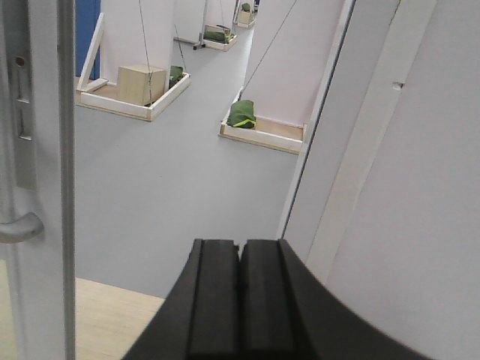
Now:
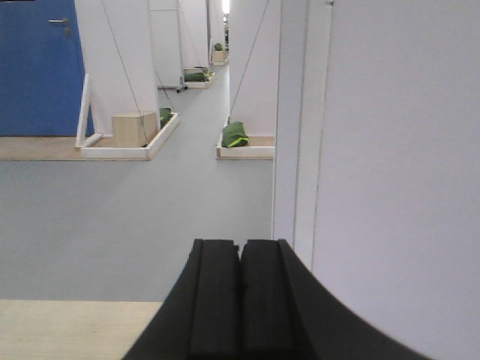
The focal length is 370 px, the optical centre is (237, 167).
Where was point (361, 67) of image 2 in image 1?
[421, 173]
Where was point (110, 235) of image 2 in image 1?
[92, 199]
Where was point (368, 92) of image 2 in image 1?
[420, 203]
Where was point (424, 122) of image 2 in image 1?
[478, 255]
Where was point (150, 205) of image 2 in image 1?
[140, 173]
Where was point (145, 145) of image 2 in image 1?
[148, 105]
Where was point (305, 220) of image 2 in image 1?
hidden
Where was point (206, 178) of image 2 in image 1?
[204, 155]
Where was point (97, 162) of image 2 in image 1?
[96, 111]
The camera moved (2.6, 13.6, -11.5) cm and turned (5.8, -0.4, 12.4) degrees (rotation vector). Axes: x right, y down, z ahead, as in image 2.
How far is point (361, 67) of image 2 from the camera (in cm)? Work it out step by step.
Match in image 1: (421, 173)
Lens distortion: small
Without the rotation = (421, 173) rotated by (-5.8, 0.4, -12.4) degrees = (425, 170)
Parallax in y = 170 − 67 = 103 px
Pixels from centre = 170 − 167 = 3 px
Depth = (focal length × move down − pixels from centre × move ahead) ÷ parallax = (370 × 13.6 − 3 × (-11.5)) ÷ 103 = (5032 − (-34.5)) ÷ 103 = 5066.5 ÷ 103 = 49.2 cm
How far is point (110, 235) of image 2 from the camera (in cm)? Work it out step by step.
Match in image 1: (92, 199)
Lens distortion: small
Without the rotation = (92, 199) rotated by (-5.8, 0.4, -12.4) degrees = (107, 268)
Parallax in y = 268 − 235 = 33 px
Pixels from centre = 268 − 167 = 101 px
Depth = (focal length × move down − pixels from centre × move ahead) ÷ parallax = (370 × 13.6 − 101 × (-11.5)) ÷ 33 = (5032 − (-1161.5)) ÷ 33 = 6193.5 ÷ 33 = 187.7 cm
